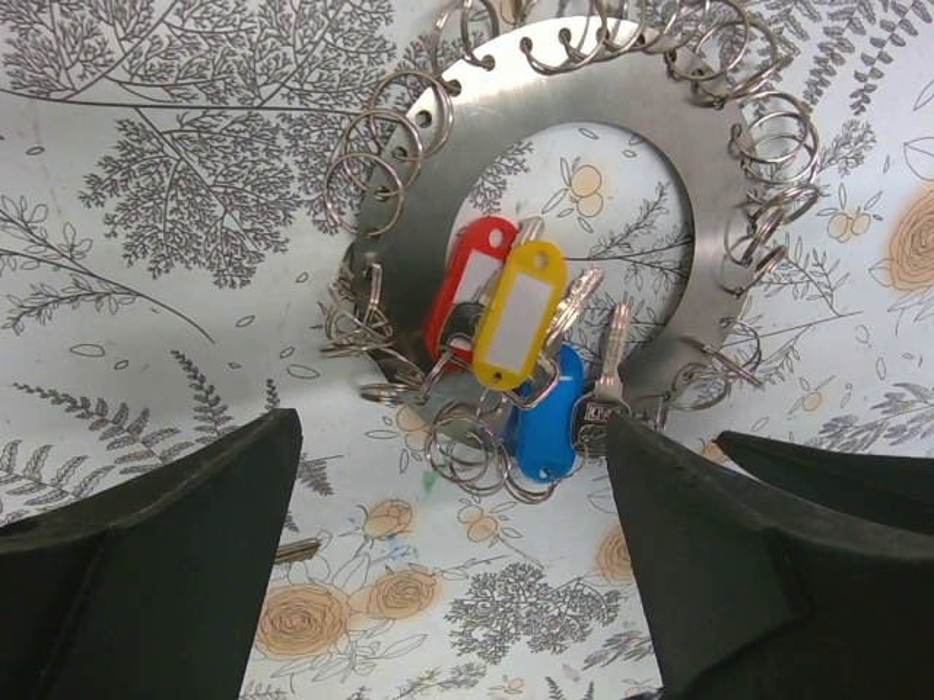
**With respect to the picture, does the yellow tag at pixel (533,277) head down or up to reach the blue tag at pixel (546,455)?**
Down.

**To drag the blue tag at pixel (546,455) across to the red tag at pixel (482,251), does it go up or down in the image?**
Up.

